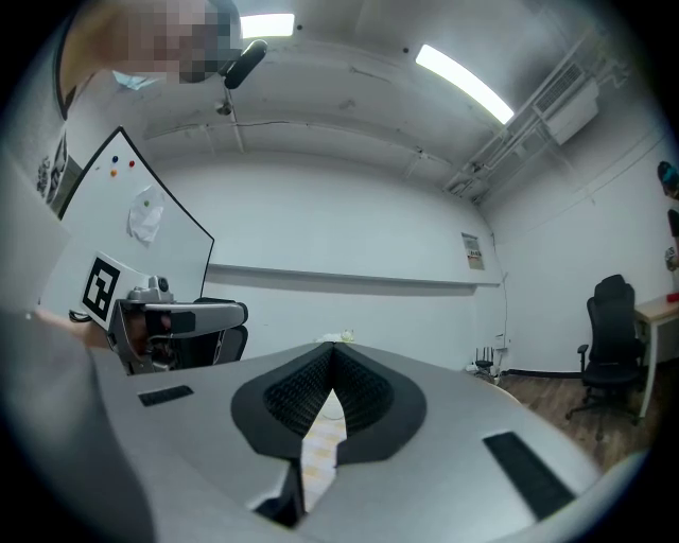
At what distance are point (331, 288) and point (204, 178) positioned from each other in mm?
2061

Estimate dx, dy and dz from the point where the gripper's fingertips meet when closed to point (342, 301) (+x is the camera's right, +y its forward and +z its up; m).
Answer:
(0.049, 1.429, -0.285)

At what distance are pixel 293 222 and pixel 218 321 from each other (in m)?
1.523

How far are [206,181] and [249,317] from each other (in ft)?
5.575

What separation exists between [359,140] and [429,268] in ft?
5.809

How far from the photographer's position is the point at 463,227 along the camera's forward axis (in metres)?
2.031

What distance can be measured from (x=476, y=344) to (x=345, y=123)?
3.297m

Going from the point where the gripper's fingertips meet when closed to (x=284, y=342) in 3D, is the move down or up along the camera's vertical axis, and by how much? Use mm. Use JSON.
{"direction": "down", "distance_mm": 624}

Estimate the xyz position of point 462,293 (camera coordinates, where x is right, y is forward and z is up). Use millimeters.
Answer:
(1675, 1834, -354)

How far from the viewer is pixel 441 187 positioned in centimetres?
217.6

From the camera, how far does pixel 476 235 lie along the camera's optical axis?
2.059 meters

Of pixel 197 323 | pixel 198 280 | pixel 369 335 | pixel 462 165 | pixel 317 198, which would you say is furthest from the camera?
pixel 462 165

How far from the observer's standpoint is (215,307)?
126 millimetres

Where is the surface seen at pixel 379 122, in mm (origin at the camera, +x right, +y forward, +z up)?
(517, 1565, 1806)

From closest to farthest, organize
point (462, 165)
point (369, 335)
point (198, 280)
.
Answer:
point (198, 280) → point (369, 335) → point (462, 165)

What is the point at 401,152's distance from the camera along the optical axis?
69.90 inches

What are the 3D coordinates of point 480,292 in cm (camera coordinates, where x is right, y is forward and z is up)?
(205.9, 186.1, -36.4)

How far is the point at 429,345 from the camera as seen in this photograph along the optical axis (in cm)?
154.6

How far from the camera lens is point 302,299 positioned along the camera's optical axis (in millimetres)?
1478

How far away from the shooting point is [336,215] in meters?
1.640

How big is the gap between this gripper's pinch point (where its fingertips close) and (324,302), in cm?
143.1

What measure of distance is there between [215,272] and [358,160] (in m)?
2.213

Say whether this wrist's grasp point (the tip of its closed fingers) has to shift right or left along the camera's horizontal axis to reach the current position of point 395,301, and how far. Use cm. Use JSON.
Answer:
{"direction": "right", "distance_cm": 61.7}

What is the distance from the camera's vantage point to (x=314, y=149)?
1806mm

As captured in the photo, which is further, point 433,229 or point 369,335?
point 433,229

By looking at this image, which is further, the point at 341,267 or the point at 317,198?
the point at 317,198
